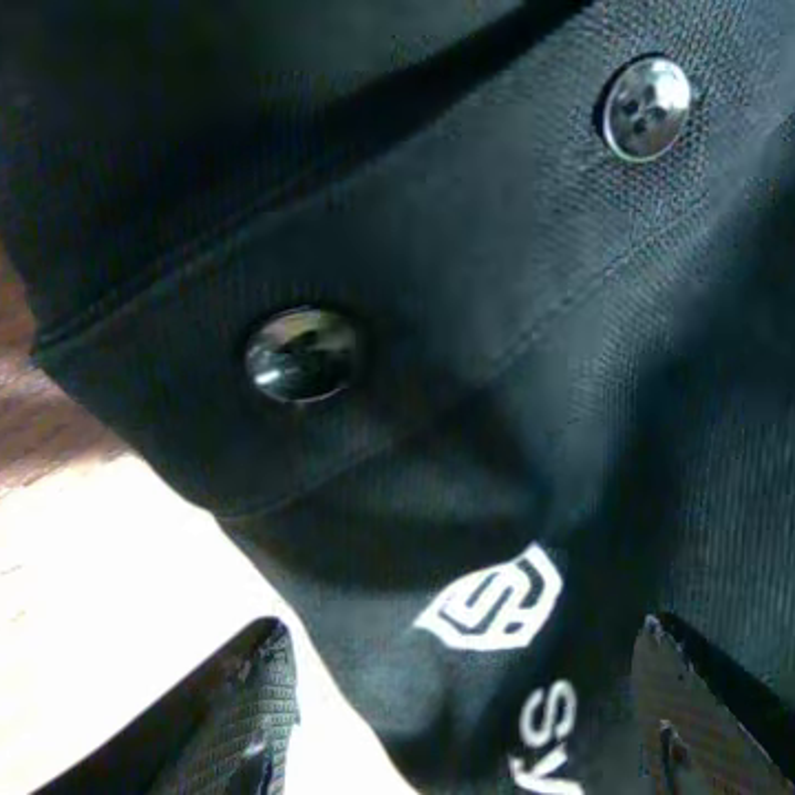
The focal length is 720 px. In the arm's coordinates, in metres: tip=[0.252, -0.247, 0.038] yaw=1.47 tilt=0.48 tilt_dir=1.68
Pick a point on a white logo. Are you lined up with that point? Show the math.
White logo: at (495, 597)
Going straight down, the gripper lands at: (439, 626)
Error right in the image ≈ 0.009 m
Error up in the image ≈ 0.003 m
Image right, in the arm's axes = (cos(yaw), sin(yaw)) = (cos(1.47), sin(1.47)) = (0.101, 0.995)
Image up, in the arm's axes = (-sin(yaw), cos(yaw)) = (-0.995, 0.101)
Move = error right * image right + error up * image up = 0.009 * (0.101, 0.995) + 0.003 * (-0.995, 0.101) = (-0.002, 0.009) m
Goal = tip + move = (0.252, -0.247) + (-0.002, 0.009) = (0.250, -0.238) m
Distance to move = sqrt((-0.002)^2 + 0.009^2) = 0.009 m
Lined up (within 0.02 m)? 0.009 < 0.02, so yes
